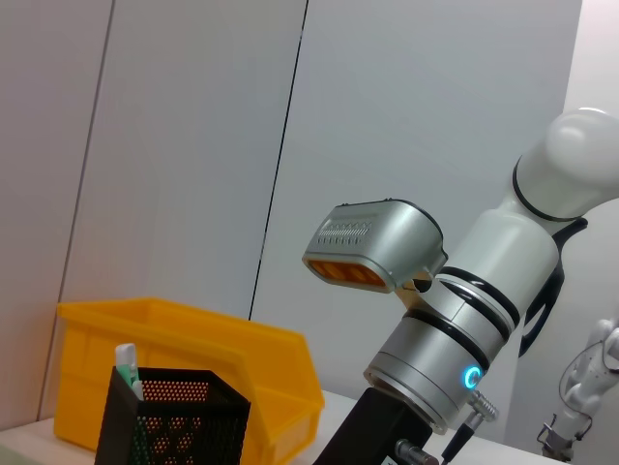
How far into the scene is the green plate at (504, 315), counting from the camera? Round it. Not in this picture.
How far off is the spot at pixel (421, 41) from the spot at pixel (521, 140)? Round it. 21 cm.
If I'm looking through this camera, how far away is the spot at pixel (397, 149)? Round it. 89 cm.
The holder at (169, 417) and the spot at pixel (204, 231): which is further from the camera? The spot at pixel (204, 231).
